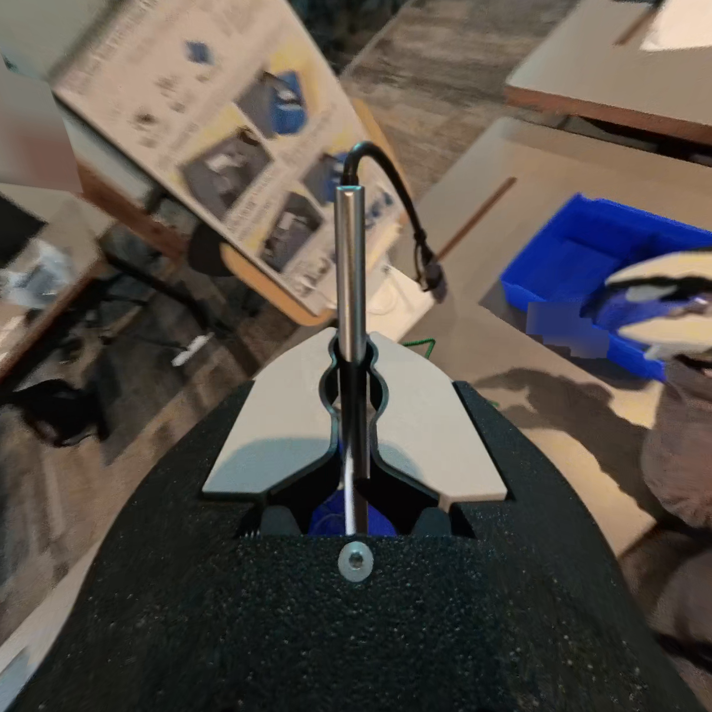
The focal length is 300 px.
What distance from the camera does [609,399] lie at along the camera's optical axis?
511 mm

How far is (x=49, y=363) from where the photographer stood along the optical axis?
266.4 cm

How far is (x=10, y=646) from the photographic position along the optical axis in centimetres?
82.9

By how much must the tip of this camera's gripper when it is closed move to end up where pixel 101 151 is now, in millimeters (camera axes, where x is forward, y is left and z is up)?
(2554, 2294, 1833)

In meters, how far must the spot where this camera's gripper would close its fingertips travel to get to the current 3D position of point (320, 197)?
0.437

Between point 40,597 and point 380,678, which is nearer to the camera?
point 380,678

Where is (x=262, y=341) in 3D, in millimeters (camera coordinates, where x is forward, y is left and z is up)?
(1785, 560, 85)

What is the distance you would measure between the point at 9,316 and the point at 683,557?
7.924 feet

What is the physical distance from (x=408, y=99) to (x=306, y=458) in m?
2.617

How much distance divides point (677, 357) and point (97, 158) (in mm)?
4013

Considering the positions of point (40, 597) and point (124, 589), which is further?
point (40, 597)

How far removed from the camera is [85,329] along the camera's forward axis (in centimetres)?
263.3

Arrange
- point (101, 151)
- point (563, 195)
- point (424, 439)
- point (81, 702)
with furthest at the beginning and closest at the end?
point (101, 151)
point (563, 195)
point (424, 439)
point (81, 702)

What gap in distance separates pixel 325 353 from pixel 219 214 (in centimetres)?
42.5

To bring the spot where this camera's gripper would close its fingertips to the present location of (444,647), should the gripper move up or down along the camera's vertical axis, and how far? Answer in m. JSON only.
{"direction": "down", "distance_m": 0.049}

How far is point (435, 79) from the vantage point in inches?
77.19

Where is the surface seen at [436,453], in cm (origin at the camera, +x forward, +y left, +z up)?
(7.1, -1.9, -2.3)

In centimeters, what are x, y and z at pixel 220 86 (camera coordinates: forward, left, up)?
(38.4, 17.5, 34.7)

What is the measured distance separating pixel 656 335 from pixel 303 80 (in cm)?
51.9

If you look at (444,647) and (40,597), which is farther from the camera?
(40,597)

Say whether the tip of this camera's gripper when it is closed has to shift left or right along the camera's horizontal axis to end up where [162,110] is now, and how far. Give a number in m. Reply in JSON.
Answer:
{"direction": "left", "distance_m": 0.238}

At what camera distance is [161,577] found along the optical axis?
0.049 meters

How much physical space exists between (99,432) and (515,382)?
257.0 centimetres

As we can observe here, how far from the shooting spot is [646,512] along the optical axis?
1.478 feet

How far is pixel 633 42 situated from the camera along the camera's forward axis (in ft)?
2.073

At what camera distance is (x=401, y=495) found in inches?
2.72

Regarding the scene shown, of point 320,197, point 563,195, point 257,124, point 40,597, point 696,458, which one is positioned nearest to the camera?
point 696,458
